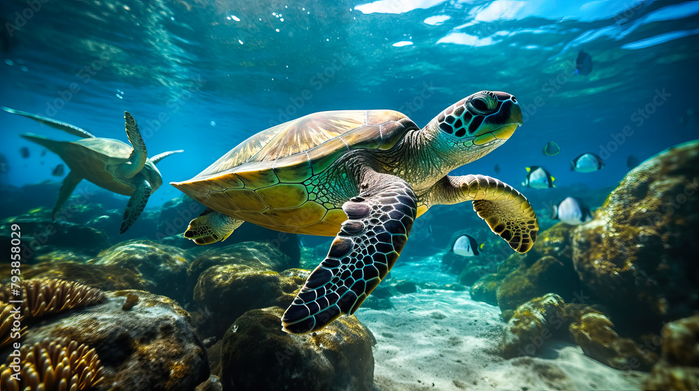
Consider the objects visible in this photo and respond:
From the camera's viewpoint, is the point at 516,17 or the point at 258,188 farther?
the point at 516,17

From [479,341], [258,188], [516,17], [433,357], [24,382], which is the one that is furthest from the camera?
[516,17]

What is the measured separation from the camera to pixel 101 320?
1828 mm

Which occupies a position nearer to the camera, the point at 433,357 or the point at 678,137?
the point at 433,357

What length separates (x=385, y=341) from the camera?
4.45 metres

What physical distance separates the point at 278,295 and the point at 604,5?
15.7 meters

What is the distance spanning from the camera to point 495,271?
377 inches

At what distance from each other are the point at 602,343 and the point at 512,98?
3.67 meters

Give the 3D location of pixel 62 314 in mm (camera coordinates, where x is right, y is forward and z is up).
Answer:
(-2296, 1896, -953)

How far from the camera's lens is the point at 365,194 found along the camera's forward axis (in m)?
2.12

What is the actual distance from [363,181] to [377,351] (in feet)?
10.9

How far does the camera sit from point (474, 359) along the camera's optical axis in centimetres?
377

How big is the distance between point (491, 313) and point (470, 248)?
194cm

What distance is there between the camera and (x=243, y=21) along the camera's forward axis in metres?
10.3

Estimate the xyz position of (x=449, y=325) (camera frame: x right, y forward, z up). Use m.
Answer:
(2.20, 5.20, -2.85)

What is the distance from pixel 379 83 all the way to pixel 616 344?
15.1 metres

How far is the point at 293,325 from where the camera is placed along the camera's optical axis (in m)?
1.28

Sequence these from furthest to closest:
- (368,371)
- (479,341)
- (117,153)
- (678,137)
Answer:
(678,137) > (117,153) > (479,341) > (368,371)

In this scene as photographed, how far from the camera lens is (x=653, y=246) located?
276 centimetres

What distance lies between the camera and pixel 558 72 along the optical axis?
14242 mm

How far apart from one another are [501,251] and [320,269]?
456 inches

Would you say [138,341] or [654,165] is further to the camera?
[654,165]

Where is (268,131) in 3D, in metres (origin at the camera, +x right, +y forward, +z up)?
(-1.25, 3.65, 0.99)
